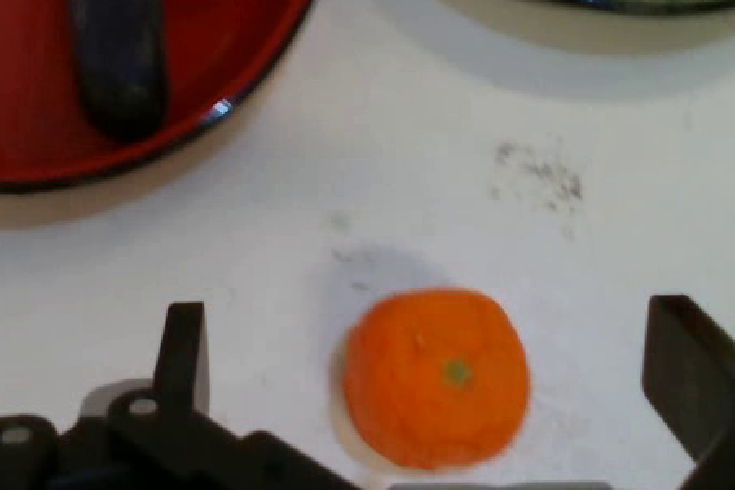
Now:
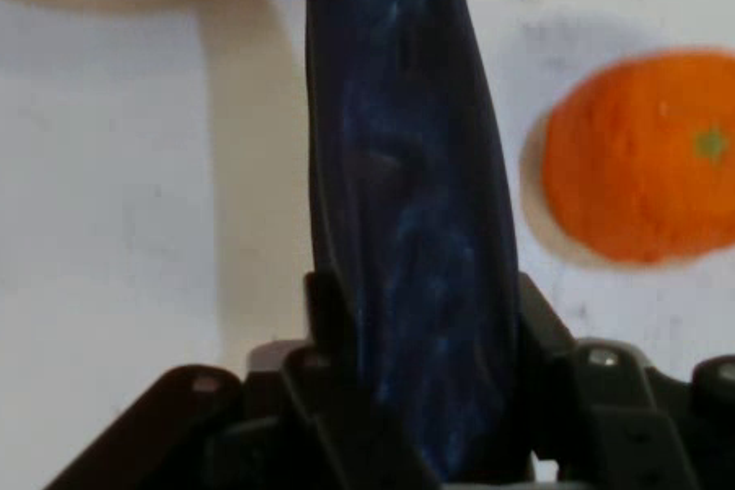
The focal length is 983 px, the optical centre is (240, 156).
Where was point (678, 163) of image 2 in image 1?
[430, 388]
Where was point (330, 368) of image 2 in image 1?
on the gripper
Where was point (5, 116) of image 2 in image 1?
out of view
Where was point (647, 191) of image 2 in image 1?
[405, 411]
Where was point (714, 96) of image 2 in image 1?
[461, 330]
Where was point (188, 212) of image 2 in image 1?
[36, 415]
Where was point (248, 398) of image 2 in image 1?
on the gripper
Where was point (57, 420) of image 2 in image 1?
out of view
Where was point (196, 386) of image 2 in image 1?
on the gripper
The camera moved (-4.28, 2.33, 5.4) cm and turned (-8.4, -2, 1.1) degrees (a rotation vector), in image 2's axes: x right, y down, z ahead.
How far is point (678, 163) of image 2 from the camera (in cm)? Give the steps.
In image 1: (430, 388)
Lens distortion: small
Corrected for the turn = (430, 388) rotated by (8.4, 2, -1.1) degrees = (464, 237)
Disparity in x = 464 - 678 = -214 px
Pixels from centre = 464 - 240 = 224 px
Depth = (focal length × move right - pixels from centre × move ahead) / disparity = (983 × (-4.28) - 224 × 5.4) / (-214) = (-4207.24 - 1209.6) / (-214) = -5416.84 / (-214) = 25.3 cm
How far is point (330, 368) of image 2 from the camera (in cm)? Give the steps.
In image 1: it moves with the camera, so can't triangulate
Estimated depth ≈ 12.9 cm
